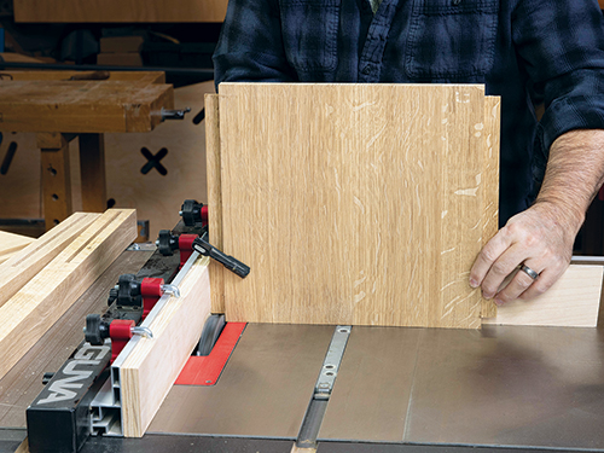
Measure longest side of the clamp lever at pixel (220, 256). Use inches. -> 3.0 inches.
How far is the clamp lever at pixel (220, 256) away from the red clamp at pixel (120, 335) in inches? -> 7.7 inches.
